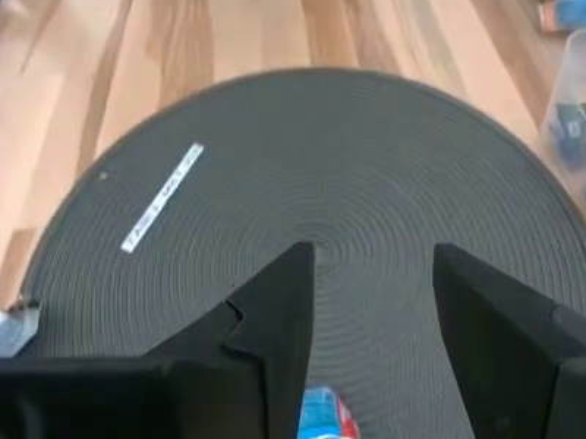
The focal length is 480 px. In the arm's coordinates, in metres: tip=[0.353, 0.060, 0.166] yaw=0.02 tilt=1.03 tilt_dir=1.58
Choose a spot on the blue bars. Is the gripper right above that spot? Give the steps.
Blue bars: pixel (327, 416)
Going straight down, the gripper lands at: (347, 417)
Error right in the picture ≈ -0.010 m
Error up in the picture ≈ 0.000 m
Picture right, in the arm's axes = (cos(yaw), sin(yaw)) = (cos(0.02), sin(0.02)) = (1.000, 0.020)
Picture up, in the arm's axes = (-sin(yaw), cos(yaw)) = (-0.020, 1.000)
Move = error right * picture right + error up * picture up = -0.010 * (1.000, 0.020) + 0.000 * (-0.020, 1.000) = (-0.010, 0.000) m
Target = tip + move = (0.353, 0.060) + (-0.010, 0.000) = (0.343, 0.060) m
Length of the move = sqrt((-0.010)^2 + 0.000^2) = 0.010 m
Lined up (within 0.02 m)? 0.010 < 0.02, so yes
